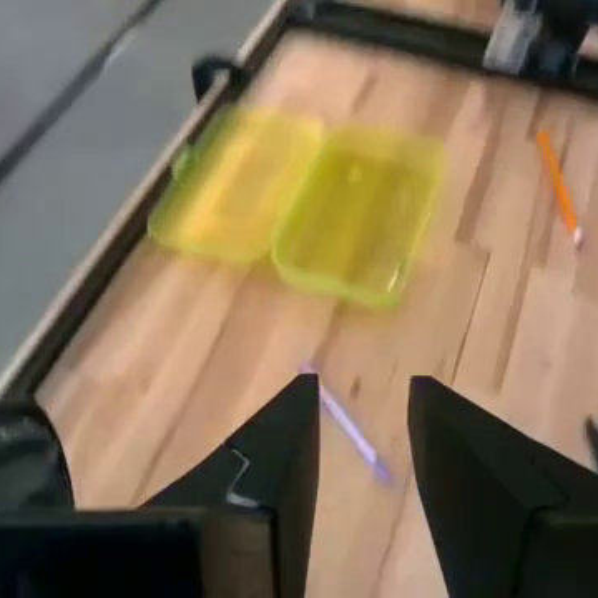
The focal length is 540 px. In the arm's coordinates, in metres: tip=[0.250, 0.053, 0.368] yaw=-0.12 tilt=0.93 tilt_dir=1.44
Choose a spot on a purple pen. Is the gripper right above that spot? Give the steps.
Purple pen: at (349, 426)
Going straight down, the gripper lands at: (326, 587)
Error right in the picture ~ 0.022 m
Error up in the picture ~ 0.128 m
Picture right, in the arm's axes = (cos(yaw), sin(yaw)) = (cos(-0.12), sin(-0.12)) = (0.993, -0.120)
Picture up, in the arm's axes = (-sin(yaw), cos(yaw)) = (0.120, 0.993)
Move = error right * picture right + error up * picture up = 0.022 * (0.993, -0.120) + 0.128 * (0.120, 0.993) = (0.037, 0.124) m
Target = tip + move = (0.250, 0.053) + (0.037, 0.124) = (0.287, 0.177) m
Distance to move = sqrt(0.037**2 + 0.124**2) = 0.129 m
Lined up (within 0.02 m)? 0.129 >= 0.02, so no
